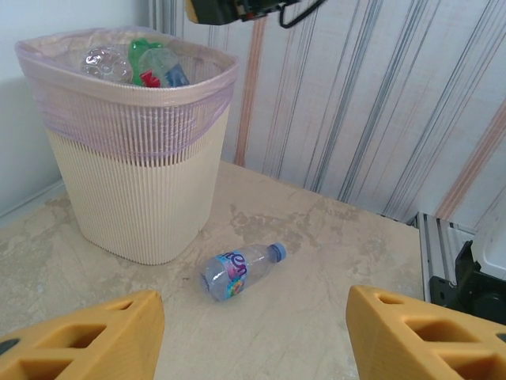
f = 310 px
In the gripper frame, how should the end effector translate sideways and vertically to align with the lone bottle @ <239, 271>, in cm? The gripper should go 1.8 cm left and 23.4 cm down.
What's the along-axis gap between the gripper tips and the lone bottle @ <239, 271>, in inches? The lone bottle @ <239, 271> is 11.0 in ahead.
